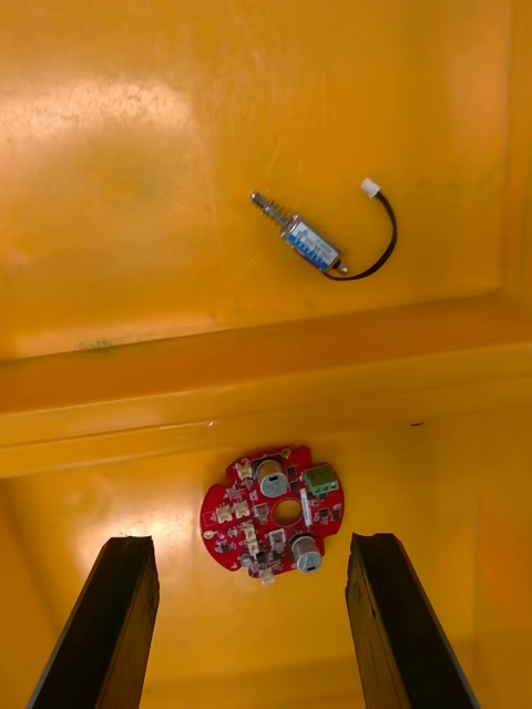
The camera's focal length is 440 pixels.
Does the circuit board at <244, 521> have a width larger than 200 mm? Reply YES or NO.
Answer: NO
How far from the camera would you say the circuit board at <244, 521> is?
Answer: 26.5 cm
